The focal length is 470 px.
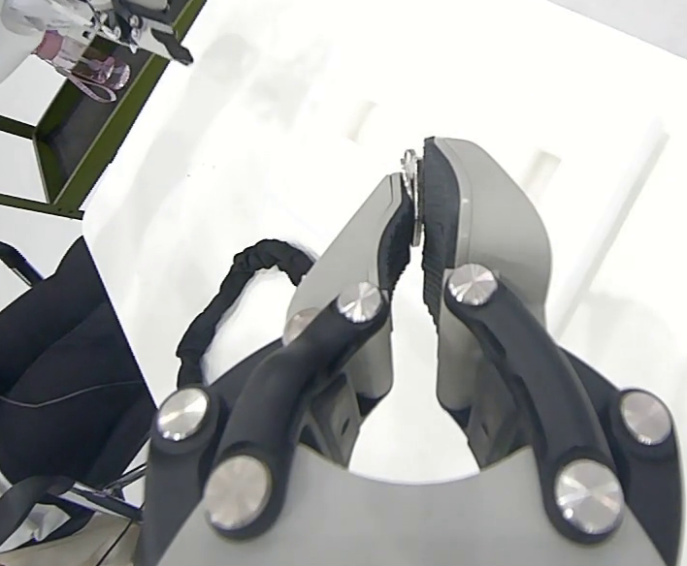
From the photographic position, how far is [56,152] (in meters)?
1.332

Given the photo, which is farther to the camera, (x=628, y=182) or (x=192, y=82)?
(x=192, y=82)

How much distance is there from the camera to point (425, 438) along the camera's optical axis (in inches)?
15.57

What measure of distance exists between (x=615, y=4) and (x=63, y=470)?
1342mm

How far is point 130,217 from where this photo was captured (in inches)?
28.00

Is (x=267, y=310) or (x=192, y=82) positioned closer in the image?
(x=267, y=310)

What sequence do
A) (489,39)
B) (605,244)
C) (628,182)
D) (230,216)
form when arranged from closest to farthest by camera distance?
(628,182) < (605,244) < (489,39) < (230,216)

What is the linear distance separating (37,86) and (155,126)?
2581 millimetres

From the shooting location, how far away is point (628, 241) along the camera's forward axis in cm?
29.3

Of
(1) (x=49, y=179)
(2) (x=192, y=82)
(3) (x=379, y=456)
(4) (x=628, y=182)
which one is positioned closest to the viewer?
(4) (x=628, y=182)

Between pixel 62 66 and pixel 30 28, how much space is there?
2.615ft

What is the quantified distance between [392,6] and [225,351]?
407 mm

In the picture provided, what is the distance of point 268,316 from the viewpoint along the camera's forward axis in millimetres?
518

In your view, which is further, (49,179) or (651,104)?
(49,179)

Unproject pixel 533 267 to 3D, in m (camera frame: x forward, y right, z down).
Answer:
(0.095, 0.039, -0.002)

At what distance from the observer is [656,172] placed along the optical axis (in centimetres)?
27.9

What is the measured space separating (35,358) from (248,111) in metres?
0.616

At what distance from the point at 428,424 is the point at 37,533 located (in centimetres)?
81.7

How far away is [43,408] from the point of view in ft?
2.732

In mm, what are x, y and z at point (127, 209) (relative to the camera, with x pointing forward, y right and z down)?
(717, -313, -107)

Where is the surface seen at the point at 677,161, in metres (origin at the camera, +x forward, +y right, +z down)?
(0.269, 0.221, -0.076)

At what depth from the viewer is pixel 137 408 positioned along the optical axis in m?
0.849

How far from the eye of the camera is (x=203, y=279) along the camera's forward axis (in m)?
0.590
